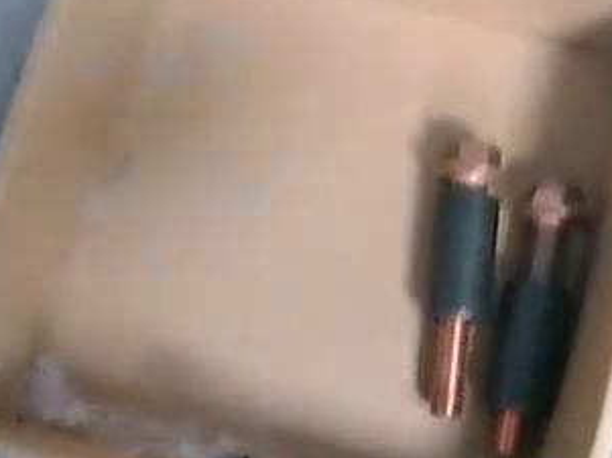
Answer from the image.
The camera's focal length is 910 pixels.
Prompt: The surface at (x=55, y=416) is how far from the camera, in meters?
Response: 0.252 m

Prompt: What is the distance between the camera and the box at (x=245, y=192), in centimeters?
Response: 26.3 cm

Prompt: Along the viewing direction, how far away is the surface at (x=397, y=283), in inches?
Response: 10.1 in

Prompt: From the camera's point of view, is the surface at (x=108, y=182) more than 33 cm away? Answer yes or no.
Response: no

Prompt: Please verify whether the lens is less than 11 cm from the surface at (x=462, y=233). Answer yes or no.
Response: no

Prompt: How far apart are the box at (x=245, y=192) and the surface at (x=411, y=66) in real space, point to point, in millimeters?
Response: 60 mm

